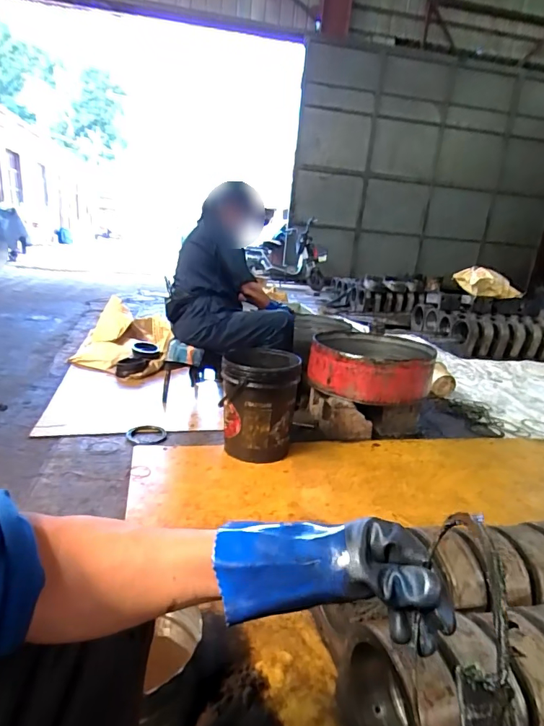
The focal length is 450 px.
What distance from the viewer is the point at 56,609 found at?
333 millimetres

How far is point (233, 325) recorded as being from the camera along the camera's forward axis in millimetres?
2256

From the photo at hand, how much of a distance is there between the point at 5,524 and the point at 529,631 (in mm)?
813

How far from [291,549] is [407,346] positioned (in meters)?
2.315

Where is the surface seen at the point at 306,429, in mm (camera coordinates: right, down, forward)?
(169, 334, 2155)

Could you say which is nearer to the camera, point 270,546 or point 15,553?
point 15,553

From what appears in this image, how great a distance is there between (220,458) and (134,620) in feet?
4.692

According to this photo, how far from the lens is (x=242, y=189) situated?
2.447 m

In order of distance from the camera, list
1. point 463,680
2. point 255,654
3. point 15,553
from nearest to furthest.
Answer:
point 463,680 < point 15,553 < point 255,654

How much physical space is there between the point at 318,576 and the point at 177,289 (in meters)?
2.146

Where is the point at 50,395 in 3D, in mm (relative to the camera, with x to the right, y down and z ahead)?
(-1201, 185, 2395)

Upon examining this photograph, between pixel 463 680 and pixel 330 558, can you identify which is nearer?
pixel 463 680

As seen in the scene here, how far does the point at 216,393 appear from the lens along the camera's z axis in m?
2.744

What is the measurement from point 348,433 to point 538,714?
1426 millimetres

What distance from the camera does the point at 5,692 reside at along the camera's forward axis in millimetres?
346

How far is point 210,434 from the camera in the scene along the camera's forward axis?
1978 mm

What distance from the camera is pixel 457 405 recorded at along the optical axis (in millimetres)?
2717

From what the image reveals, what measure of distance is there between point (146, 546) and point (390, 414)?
1916 millimetres

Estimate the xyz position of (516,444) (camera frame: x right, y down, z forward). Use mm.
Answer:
(1199, 410, 2203)

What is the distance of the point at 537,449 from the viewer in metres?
2.193

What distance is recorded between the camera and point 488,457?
197.4cm

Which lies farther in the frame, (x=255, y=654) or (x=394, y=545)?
(x=255, y=654)

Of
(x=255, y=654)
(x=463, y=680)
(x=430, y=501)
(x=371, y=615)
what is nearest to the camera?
(x=463, y=680)
